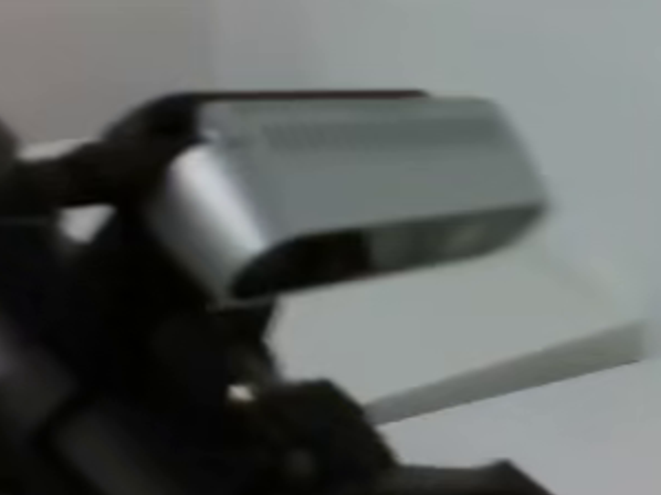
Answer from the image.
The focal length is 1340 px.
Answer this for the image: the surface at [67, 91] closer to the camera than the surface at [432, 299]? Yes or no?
No.
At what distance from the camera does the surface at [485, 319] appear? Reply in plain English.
That's 83 cm.
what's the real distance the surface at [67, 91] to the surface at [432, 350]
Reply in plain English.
It comes to 51 cm.
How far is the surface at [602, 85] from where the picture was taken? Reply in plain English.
The surface at [602, 85] sits about 83 cm away.
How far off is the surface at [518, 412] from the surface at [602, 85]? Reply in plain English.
Estimated: 21 cm.
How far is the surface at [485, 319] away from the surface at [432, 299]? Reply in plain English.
About 4 cm apart.
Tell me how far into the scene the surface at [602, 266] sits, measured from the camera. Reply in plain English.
Approximately 87 cm.
